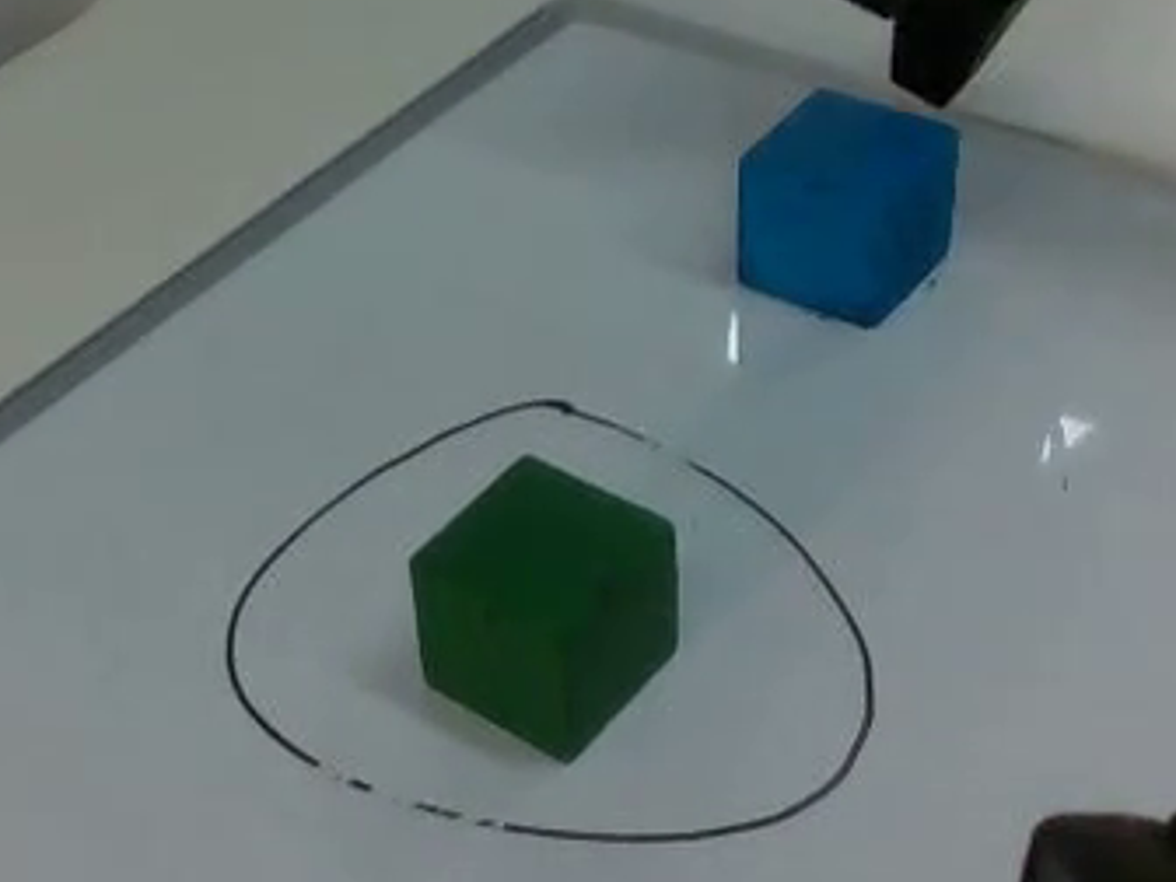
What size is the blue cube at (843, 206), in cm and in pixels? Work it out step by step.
True span ≈ 6.7 cm
Endpoints: (814, 314), (872, 104)
Apparent span = sqrt((872 - 814)^2 + (314 - 104)^2) = 218 px
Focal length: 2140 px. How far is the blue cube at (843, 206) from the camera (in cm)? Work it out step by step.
Distance from the camera = focal length * true span / apparent span = 2140 * 6.7 / 218 = 65.8 cm
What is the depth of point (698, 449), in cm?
63.4
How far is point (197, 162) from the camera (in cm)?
80.4
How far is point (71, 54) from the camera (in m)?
0.885
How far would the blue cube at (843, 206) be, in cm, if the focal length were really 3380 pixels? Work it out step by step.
Distance from the camera = focal length * true span / apparent span = 3380 * 6.7 / 218 = 103.9 cm
